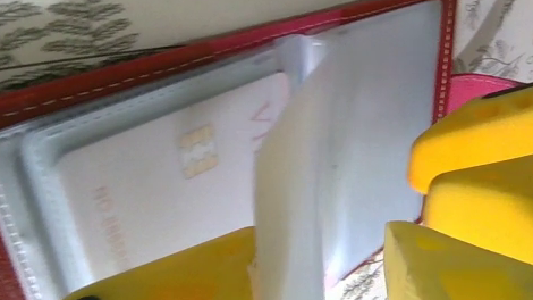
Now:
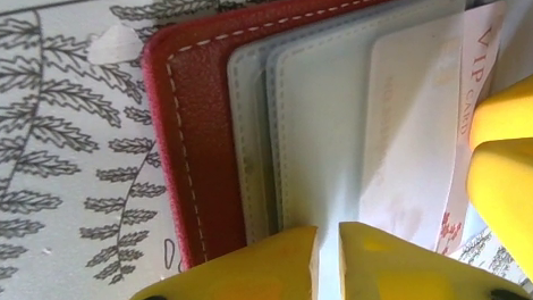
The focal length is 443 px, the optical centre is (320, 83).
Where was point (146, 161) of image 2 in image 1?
out of view
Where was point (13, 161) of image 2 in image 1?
out of view
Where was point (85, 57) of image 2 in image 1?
out of view
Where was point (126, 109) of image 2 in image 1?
out of view
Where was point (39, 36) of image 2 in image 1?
out of view
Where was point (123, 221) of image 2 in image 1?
out of view
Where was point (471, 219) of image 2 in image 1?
[334, 263]
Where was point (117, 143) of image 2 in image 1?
out of view
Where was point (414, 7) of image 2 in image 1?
[205, 79]
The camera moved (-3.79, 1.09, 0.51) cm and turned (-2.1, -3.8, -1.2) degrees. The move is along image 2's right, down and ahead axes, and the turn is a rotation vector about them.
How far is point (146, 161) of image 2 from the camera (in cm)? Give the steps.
Same point in image 1: out of view, so can't triangulate
Depth ≈ 7.3 cm
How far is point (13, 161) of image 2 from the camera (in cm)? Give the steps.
Same point in image 1: out of view, so can't triangulate
Depth ≈ 6.0 cm
